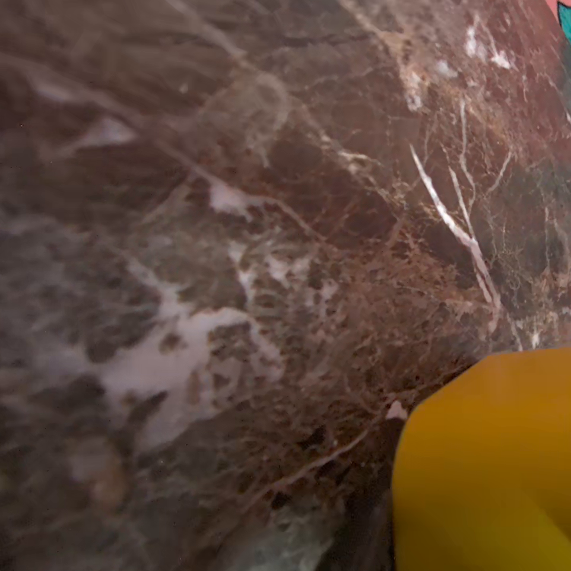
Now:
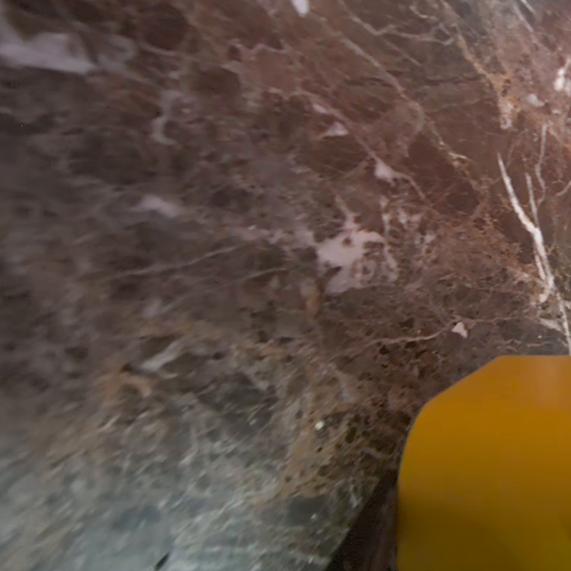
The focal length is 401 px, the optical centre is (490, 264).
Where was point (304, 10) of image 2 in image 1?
out of view
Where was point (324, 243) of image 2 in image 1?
[118, 359]
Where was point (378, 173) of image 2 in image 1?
[218, 202]
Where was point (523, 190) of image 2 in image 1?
[450, 191]
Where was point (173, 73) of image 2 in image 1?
out of view
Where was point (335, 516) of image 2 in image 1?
out of view
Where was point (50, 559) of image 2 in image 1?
out of view
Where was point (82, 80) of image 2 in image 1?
out of view
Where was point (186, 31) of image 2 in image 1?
out of view
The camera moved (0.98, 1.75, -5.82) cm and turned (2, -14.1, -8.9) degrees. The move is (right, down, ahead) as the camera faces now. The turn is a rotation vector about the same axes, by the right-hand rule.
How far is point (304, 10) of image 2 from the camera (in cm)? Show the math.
In image 1: out of view, so can't triangulate
Depth by eye ≈ 14.4 cm
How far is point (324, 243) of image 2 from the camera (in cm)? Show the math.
In image 1: (118, 359)
Lens distortion: small
With the camera's turn undone = (118, 359) rotated by (-2, 14.1, 8.9) degrees = (259, 314)
Disparity in y = 314 - 243 = 71 px
Pixels from centre = 314 - 264 = 50 px
Depth = (focal length * move down - pixels from centre * move ahead) / disparity = (401 * 1.75 - 50 * (-5.82)) / 71 = (701.75 - (-291)) / 71 = 992.75 / 71 = 14.0 cm
